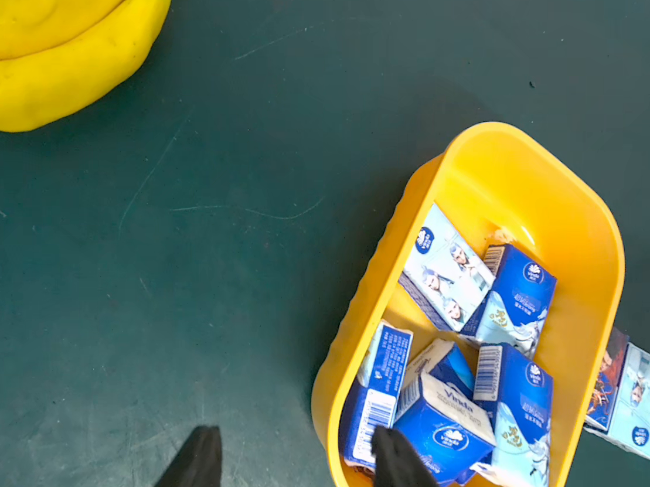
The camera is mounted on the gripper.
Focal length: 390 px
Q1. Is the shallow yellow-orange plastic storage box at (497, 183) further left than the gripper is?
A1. No

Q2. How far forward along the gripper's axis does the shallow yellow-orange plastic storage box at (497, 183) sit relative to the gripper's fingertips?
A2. 227mm

